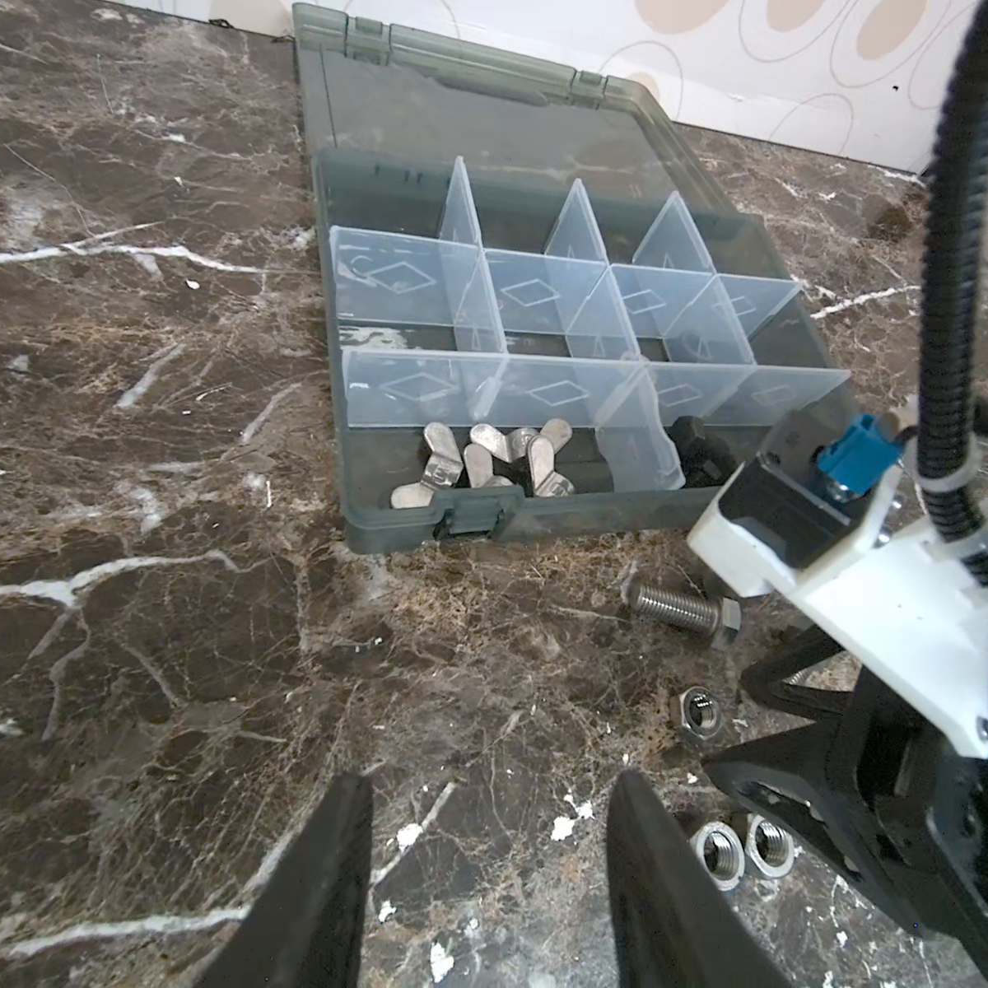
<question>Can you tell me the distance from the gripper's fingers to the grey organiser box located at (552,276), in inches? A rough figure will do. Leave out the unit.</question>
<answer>10</answer>
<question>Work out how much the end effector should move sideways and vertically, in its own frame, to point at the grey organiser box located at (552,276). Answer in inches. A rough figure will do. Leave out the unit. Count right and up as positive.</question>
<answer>1, 2</answer>
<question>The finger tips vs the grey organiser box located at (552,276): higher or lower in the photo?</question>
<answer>lower</answer>
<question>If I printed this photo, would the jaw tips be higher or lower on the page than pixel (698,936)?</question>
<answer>higher</answer>
